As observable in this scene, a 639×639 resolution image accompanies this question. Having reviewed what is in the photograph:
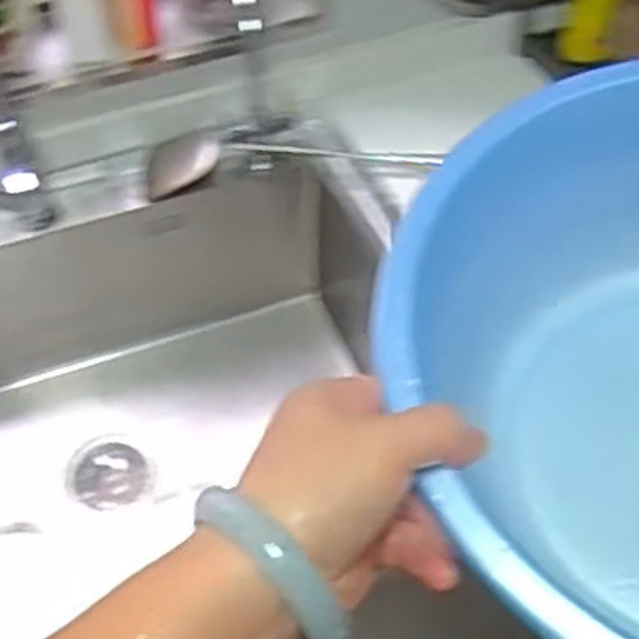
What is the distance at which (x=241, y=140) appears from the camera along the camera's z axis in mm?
1090

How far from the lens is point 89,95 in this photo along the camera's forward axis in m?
1.108

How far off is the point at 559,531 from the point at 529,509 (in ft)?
0.056

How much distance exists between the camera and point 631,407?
1.711 ft

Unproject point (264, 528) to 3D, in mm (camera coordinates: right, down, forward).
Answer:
(-19, 70, 333)

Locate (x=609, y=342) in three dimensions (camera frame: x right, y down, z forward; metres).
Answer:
(0.154, 0.012, 0.536)

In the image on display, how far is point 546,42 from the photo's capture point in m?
1.248

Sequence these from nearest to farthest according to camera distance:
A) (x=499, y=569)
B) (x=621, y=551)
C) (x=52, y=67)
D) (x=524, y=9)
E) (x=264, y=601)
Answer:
1. (x=264, y=601)
2. (x=499, y=569)
3. (x=621, y=551)
4. (x=52, y=67)
5. (x=524, y=9)

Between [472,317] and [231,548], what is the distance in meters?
0.193

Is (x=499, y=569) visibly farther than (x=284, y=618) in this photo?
Yes

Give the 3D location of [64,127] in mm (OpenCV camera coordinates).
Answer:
(-293, -220, 1102)

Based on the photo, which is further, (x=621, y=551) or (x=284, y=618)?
(x=621, y=551)

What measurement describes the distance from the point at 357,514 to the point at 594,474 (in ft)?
0.675

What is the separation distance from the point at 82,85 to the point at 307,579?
896 millimetres

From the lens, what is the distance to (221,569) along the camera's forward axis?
329 mm

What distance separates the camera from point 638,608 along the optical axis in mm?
467

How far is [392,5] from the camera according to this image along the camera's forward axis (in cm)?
116.7

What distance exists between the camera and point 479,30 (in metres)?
1.230

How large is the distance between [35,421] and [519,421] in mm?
735

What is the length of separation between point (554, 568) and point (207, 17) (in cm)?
86.7

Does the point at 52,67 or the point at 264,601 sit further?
the point at 52,67

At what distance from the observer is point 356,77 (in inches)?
45.48

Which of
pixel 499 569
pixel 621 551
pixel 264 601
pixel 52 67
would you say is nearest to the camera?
pixel 264 601
